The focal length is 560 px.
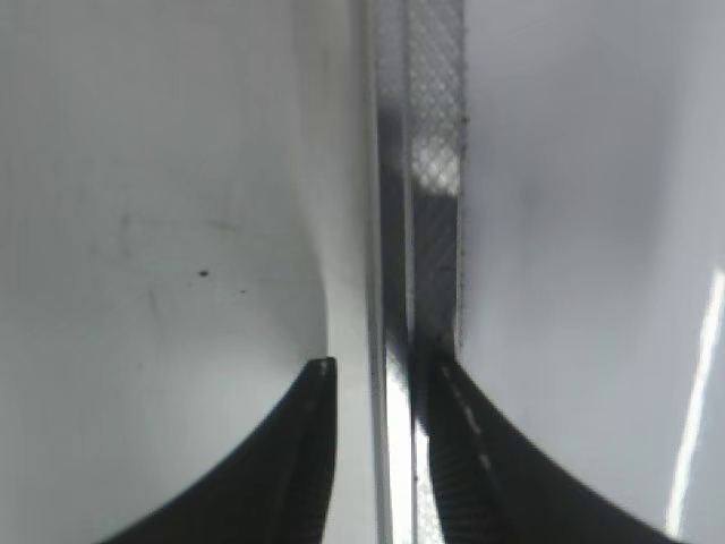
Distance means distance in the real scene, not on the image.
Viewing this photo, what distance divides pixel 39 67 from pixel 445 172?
0.235ft

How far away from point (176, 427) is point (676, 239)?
11.0 centimetres

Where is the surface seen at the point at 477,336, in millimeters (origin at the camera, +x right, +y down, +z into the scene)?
(23, 17, 112)

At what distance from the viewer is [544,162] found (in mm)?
101

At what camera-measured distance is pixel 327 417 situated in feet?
0.332

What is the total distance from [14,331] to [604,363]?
0.120 meters

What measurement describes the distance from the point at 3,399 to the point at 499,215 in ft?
0.352

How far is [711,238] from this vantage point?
109 mm

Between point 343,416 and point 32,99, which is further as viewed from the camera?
point 343,416

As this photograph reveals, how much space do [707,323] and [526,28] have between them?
0.071 metres

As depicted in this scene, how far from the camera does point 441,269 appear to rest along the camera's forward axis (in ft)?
0.349

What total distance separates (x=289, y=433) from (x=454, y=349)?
0.041m

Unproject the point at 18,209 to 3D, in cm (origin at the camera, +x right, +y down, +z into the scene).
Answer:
(-6.3, -0.8, 10.3)

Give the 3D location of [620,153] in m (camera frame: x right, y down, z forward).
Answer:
(0.046, -0.018, 0.101)

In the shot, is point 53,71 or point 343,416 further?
point 343,416

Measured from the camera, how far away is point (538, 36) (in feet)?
0.307

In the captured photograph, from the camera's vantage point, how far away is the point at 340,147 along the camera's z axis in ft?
0.320

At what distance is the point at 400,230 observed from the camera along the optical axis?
10.3 cm

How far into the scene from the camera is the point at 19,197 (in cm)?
10.2

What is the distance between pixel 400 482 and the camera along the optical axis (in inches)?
4.84
